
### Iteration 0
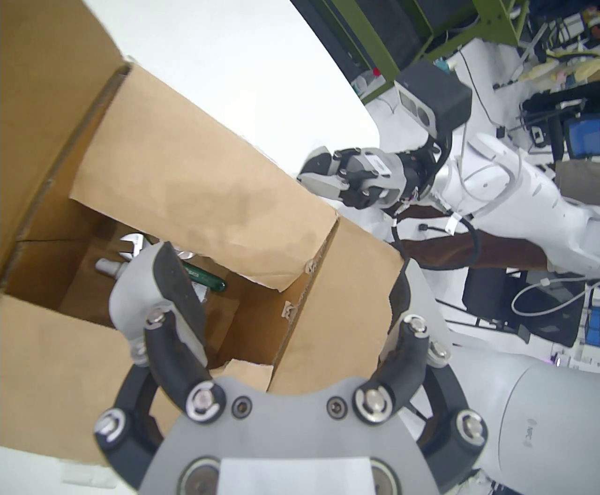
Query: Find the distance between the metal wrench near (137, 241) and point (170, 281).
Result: approx 23.5 cm
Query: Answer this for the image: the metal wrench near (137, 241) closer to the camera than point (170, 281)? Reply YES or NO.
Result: NO
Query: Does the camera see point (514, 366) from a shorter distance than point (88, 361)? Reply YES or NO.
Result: NO
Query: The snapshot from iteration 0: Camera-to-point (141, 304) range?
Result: 8.3 cm from the camera.

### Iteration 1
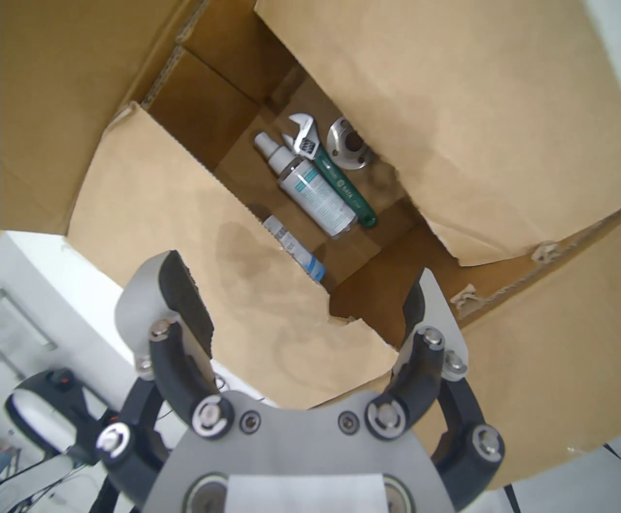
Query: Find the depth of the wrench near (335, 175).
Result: 25.2 cm or so.

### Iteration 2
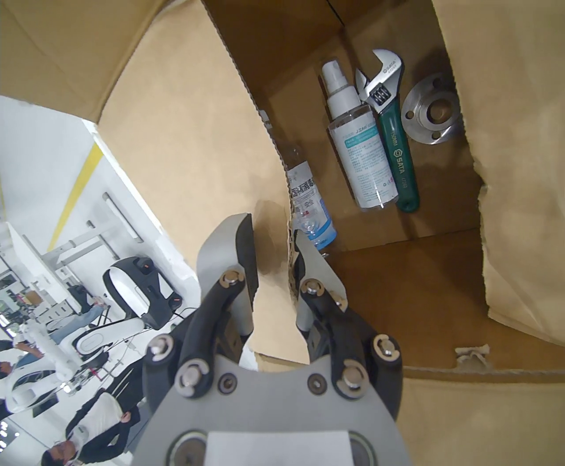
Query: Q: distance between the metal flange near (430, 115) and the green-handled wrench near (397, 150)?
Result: Looks like 3.6 cm.
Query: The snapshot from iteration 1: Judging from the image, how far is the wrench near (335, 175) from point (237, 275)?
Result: Close to 16.4 cm.
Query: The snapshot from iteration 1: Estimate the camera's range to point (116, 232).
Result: Point (116, 232) sits about 15.0 cm away.
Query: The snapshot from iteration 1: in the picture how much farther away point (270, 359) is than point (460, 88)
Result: Something like 6.9 cm.
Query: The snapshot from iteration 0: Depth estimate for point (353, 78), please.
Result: 103.5 cm.
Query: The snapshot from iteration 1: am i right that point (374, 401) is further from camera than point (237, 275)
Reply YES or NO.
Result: NO
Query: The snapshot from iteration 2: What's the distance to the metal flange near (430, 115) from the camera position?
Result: About 16.6 cm.
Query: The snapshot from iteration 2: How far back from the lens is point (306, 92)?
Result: Point (306, 92) sits about 20.5 cm away.
